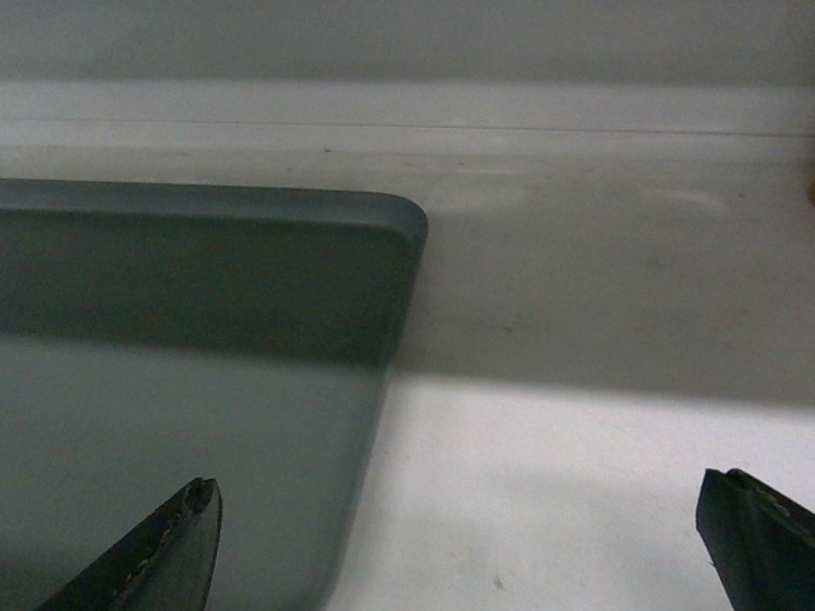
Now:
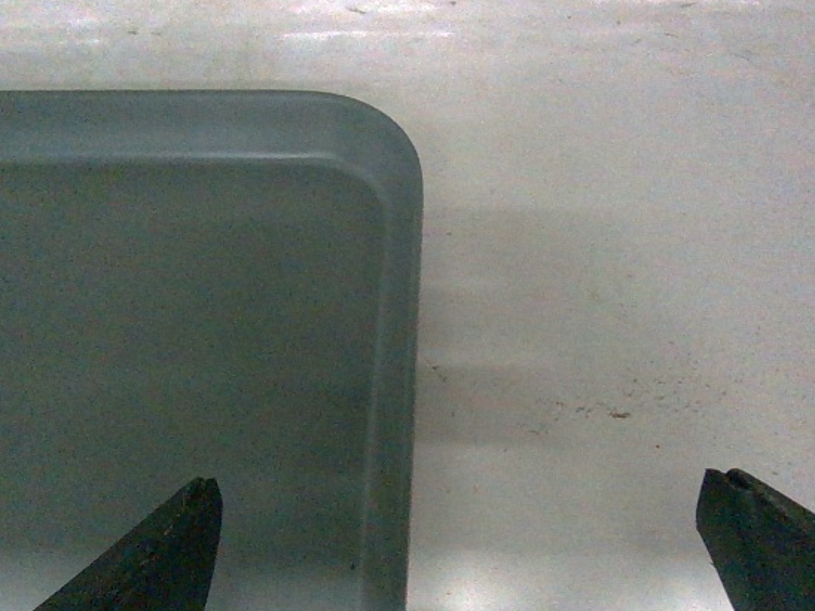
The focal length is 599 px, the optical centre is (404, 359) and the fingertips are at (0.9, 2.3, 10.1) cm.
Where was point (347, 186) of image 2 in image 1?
[396, 235]
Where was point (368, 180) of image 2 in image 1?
[403, 233]
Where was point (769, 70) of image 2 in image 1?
[624, 201]
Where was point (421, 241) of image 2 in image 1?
[422, 257]
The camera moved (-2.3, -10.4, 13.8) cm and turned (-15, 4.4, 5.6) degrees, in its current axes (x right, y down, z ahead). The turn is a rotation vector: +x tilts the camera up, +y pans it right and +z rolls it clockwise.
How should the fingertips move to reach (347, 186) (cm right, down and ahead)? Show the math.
Match in image 1: (396, 235)
Lens distortion: small
With the camera's turn undone = (396, 235) rotated by (15, -4.4, -5.6) degrees = (325, 61)
Parallax in y = 61 − 186 = -125 px
Pixels from centre = 61 − 359 = -298 px
Depth = (focal length × move down − pixels from centre × move ahead) ÷ parallax = (599 × (-10.4) − (-298) × 13.8) ÷ (-125) = (-6229.6 − (-4112.4)) ÷ (-125) = -2117.2 ÷ (-125) = 16.9 cm
Right of the camera = (x − centre x) × depth ÷ focal length = (347 − 404) × 16.9 ÷ 599 = -1.6 cm
Down from the camera = (y − centre y) × depth ÷ focal length = (186 − 359) × 16.9 ÷ 599 = -4.9 cm
From the fingertips = (right, down, depth) − fingertips = (-1.6, -4.9, 16.9) − (0.9, 2.3, 10.1) = (-2.5, -7.2, 6.8) cm
Between the fingers? no
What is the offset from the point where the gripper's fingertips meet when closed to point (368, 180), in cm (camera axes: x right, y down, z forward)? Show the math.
Match in image 1: (403, 233)
Lens distortion: small
With the camera's turn undone = (403, 233) rotated by (15, -4.4, -5.6) degrees = (333, 58)
Parallax in y = 58 − 180 = -122 px
Pixels from centre = 58 − 359 = -301 px
Depth = (focal length × move down − pixels from centre × move ahead) ÷ parallax = (599 × (-10.4) − (-301) × 13.8) ÷ (-122) = (-6229.6 − (-4153.8)) ÷ (-122) = -2075.8 ÷ (-122) = 17.0 cm
Right of the camera = (x − centre x) × depth ÷ focal length = (368 − 404) × 17.0 ÷ 599 = -1.0 cm
Down from the camera = (y − centre y) × depth ÷ focal length = (180 − 359) × 17.0 ÷ 599 = -5.1 cm
From the fingertips = (right, down, depth) − fingertips = (-1.0, -5.1, 17.0) − (0.9, 2.3, 10.1) = (-1.9, -7.4, 6.9) cm
Between the fingers? no
